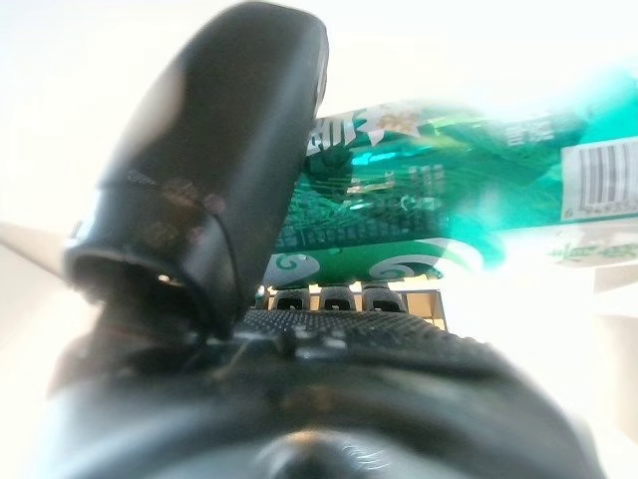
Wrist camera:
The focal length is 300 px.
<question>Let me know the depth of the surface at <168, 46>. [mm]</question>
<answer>about 252mm</answer>
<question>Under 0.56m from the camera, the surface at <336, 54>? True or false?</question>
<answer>true</answer>
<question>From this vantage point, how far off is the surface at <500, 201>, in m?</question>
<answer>about 0.078m</answer>
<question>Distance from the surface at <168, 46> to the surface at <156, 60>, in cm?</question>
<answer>about 1.9cm</answer>
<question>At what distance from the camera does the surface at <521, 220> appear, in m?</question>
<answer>about 0.079m</answer>
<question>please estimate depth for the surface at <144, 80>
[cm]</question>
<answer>about 27.4cm</answer>
